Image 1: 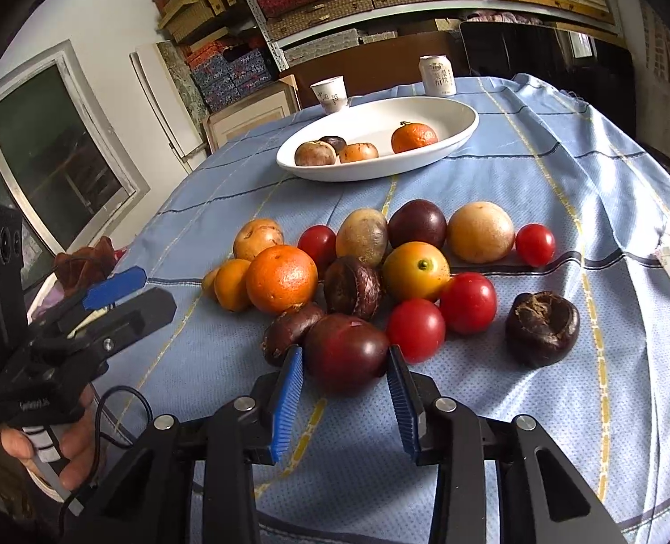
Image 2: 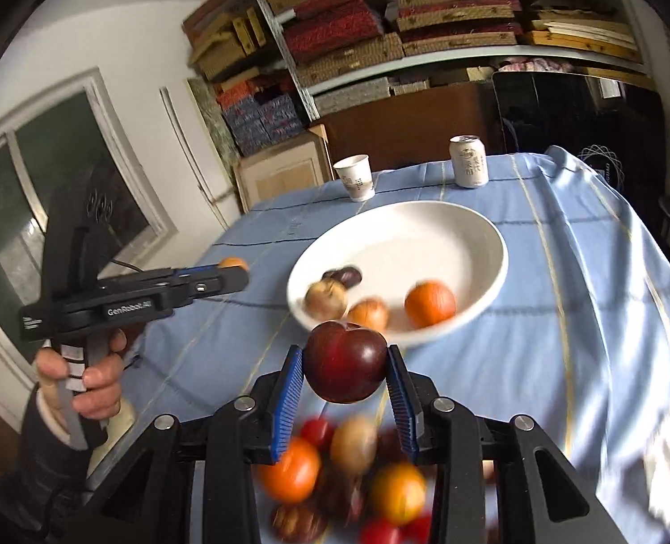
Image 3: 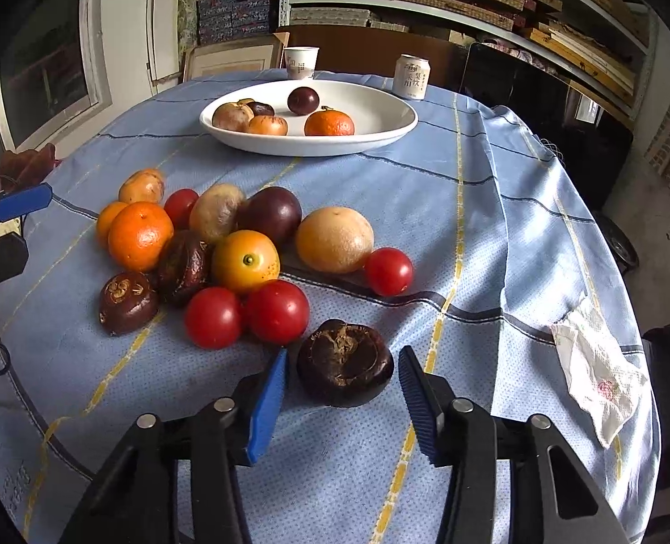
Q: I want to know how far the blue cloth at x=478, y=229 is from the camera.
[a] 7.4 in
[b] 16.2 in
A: [a]
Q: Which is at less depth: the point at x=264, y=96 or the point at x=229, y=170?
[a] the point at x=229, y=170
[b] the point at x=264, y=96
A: [a]
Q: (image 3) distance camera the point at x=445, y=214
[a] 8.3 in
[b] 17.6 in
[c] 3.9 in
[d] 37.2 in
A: [a]
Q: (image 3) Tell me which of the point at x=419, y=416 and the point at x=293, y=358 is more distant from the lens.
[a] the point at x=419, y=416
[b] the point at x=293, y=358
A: [b]
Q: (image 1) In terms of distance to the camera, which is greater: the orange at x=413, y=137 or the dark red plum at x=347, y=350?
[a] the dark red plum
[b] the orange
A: [b]
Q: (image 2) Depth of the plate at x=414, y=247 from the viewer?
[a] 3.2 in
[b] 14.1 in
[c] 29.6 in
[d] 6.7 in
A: [b]
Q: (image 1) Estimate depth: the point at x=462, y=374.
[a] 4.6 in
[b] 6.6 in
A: [a]
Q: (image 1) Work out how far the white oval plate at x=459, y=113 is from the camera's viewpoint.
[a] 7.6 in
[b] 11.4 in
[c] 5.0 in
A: [b]
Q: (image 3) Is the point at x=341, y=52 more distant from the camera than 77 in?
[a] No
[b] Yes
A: [a]
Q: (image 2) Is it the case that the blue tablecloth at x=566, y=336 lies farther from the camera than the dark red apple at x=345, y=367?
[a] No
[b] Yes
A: [b]
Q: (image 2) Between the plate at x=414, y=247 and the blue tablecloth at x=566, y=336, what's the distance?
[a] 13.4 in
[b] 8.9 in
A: [b]
